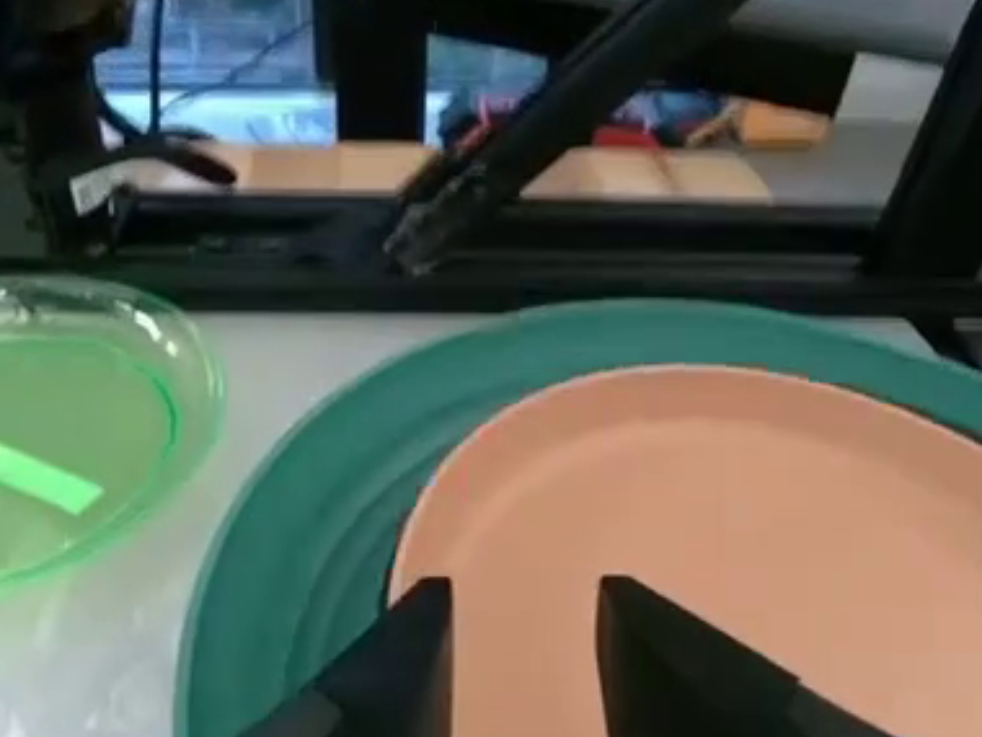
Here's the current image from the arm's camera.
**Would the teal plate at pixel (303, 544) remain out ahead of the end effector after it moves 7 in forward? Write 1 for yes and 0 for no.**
0

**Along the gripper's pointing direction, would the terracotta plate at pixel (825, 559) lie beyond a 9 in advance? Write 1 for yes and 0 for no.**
0

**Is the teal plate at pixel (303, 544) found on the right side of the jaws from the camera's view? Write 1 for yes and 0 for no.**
0

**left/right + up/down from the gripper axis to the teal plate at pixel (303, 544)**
1.7 in left / 1.1 in down

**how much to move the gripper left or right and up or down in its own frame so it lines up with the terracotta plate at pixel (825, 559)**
3.6 in right / 1.7 in down

